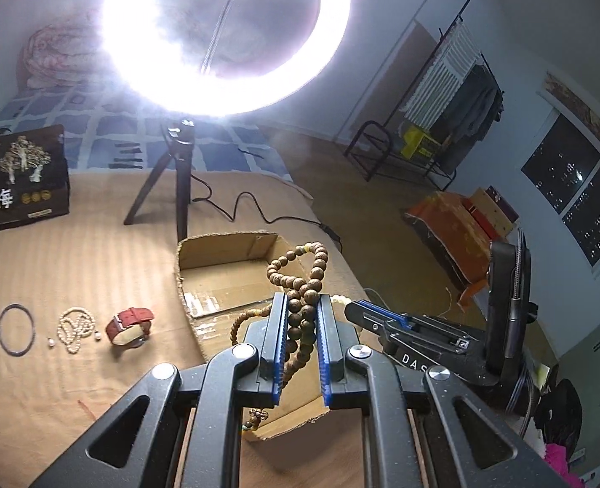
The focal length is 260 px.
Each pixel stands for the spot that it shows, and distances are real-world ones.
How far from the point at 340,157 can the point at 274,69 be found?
1749 mm

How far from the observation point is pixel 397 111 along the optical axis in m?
1.560

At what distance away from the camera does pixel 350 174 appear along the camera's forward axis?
5.787ft

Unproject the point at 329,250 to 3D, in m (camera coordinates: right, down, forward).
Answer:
(0.062, 0.015, 0.549)

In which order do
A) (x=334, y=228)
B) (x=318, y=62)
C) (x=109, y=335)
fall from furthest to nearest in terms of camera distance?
(x=334, y=228), (x=318, y=62), (x=109, y=335)

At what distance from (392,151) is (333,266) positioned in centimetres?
163.7

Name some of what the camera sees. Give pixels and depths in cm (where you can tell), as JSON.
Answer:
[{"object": "dark ring bangle", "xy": [16, 328]}, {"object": "small pearl string", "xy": [75, 328]}, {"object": "long brown wooden bead string", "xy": [299, 281]}, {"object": "tripod", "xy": [179, 172], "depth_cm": 30.9}, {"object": "open cardboard box", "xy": [223, 252], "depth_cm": 37.5}, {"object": "black gift bag", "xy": [15, 180]}]

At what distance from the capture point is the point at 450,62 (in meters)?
1.307

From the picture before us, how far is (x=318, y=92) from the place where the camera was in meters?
1.661

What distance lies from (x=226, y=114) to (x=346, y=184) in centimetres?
142.6

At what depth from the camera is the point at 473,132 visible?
1731 mm

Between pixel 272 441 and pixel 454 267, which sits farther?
pixel 454 267

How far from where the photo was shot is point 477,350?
142 mm

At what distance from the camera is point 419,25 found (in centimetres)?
135.2

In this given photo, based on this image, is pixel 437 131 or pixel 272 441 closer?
pixel 272 441

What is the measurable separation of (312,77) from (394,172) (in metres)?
2.212

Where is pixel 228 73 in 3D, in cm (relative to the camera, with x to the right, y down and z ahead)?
(-8.1, -19.0, 23.7)

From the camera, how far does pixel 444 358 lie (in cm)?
13.1
